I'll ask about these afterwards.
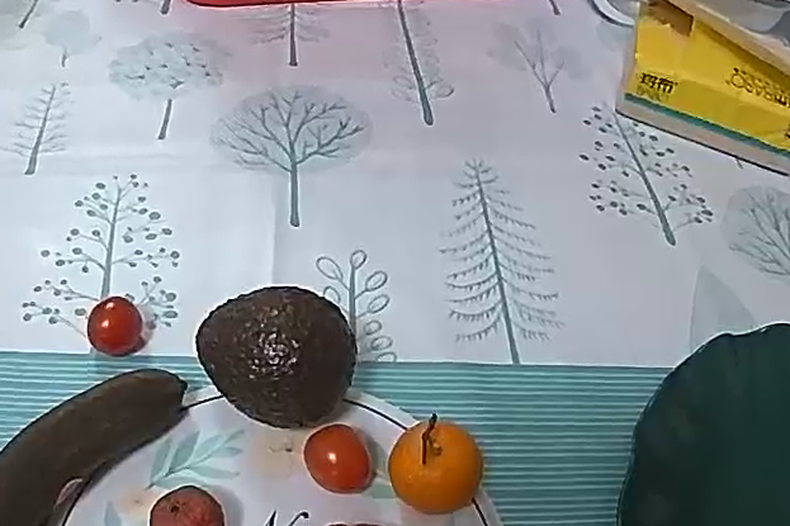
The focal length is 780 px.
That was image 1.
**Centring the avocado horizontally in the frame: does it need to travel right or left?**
Right.

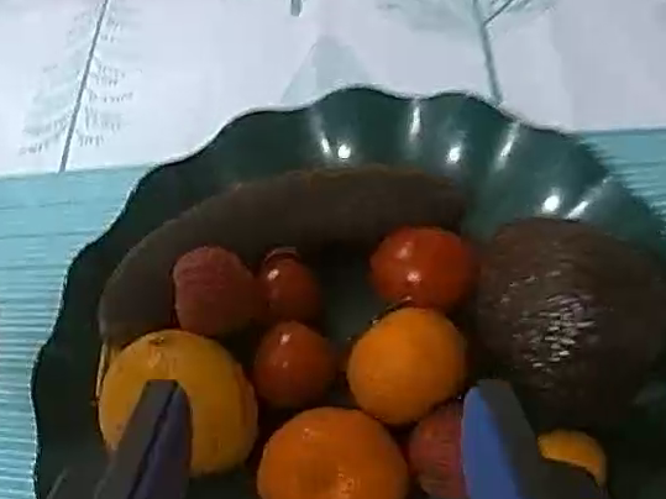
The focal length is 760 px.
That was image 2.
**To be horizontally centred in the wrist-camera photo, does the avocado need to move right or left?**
Left.

